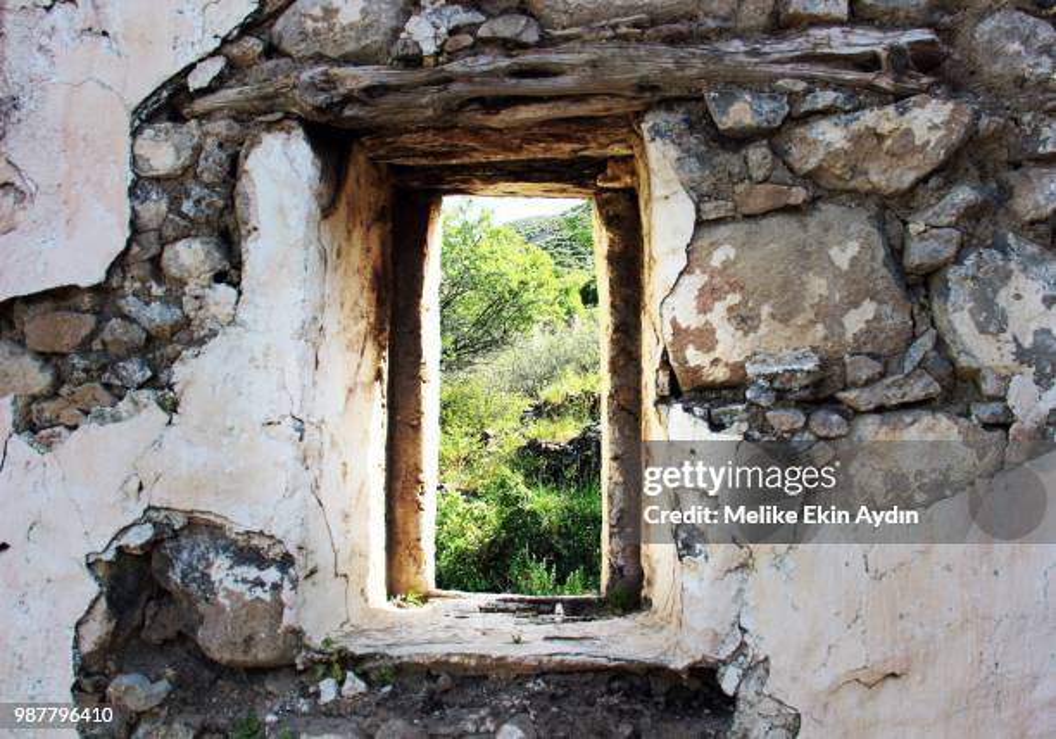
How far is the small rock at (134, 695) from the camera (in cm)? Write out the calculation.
Edge pixels: (108, 684), (167, 697)
True size ~ 14.3 cm
Size in the image = sqrt((167 - 108)**2 + (697 - 684)**2) = 60 px
Focal length ~ 940 px
Distance from the camera = focal length * true size / size in the image = 940 * 14.3 / 60 = 224.0 cm
